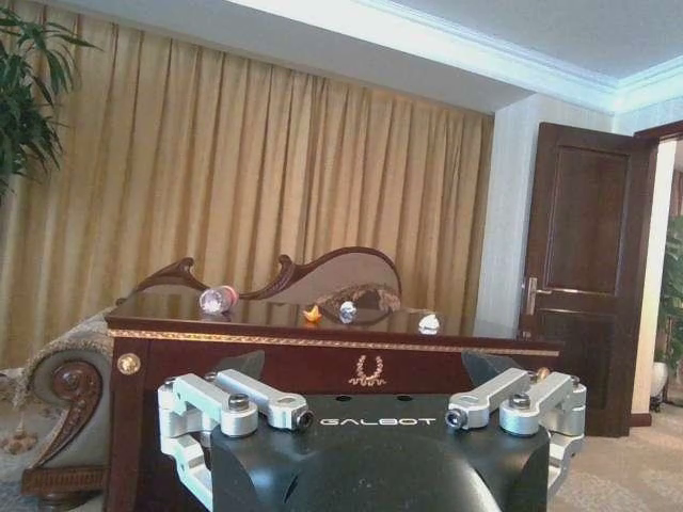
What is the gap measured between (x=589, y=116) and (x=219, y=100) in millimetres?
2637

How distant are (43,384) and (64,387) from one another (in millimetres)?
64

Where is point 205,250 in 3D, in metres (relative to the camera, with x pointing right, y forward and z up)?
(-0.959, 2.934, 0.082)

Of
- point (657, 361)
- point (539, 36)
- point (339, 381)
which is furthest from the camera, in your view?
point (657, 361)

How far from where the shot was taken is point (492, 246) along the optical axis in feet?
10.17

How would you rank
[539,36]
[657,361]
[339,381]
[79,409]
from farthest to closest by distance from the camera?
1. [657,361]
2. [539,36]
3. [79,409]
4. [339,381]

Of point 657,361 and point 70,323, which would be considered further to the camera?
point 657,361

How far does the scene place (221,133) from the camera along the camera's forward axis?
9.668ft

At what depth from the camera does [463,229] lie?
3.65 metres

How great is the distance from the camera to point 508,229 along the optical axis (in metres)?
2.95

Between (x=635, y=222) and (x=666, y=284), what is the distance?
0.76m

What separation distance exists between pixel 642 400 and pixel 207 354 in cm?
336.9

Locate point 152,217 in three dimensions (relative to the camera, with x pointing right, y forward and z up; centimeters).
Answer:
(-128.4, 282.1, 30.2)

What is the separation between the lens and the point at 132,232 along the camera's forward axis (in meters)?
2.79

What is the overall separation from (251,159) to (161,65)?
2.754 ft

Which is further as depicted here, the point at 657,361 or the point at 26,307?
the point at 657,361

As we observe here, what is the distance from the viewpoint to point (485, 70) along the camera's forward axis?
8.815 ft

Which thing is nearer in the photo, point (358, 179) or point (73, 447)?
point (73, 447)

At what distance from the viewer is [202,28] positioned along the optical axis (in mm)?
2539

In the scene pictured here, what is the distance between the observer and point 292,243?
308.3cm

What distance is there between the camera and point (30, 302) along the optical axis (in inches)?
102.42

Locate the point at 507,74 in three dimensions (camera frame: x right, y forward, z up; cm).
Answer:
(108.3, 274.5, 123.6)

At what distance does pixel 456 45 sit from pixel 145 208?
7.452ft
